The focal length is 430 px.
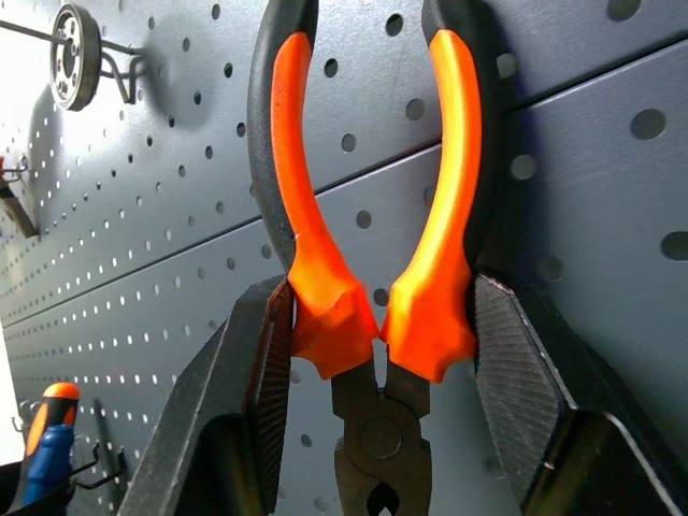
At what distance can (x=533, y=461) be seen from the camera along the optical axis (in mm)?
64

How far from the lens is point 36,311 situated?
1.381ft

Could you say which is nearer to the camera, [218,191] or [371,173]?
[371,173]

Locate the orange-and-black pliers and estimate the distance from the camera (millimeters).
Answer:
[440, 241], 85 millimeters

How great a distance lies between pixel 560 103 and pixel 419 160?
3.7 centimetres

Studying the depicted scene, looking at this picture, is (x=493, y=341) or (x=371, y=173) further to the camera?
(x=371, y=173)

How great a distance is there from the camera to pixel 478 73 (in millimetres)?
91

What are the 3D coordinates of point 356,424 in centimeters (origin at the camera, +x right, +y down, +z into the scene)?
(0.4, 3.4, 8.8)

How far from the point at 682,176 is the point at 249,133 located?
8.7cm

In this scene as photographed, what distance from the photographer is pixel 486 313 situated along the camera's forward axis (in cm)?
8.3

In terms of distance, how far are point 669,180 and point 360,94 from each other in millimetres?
82

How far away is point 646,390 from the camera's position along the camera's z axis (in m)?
0.089

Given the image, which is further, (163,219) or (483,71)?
(163,219)

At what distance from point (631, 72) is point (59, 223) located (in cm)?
37.8

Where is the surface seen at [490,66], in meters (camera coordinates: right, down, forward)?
(0.033, -0.042, 0.092)

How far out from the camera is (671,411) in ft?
0.284

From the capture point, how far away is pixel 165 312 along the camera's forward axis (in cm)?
22.9

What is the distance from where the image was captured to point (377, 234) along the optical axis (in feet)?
0.428
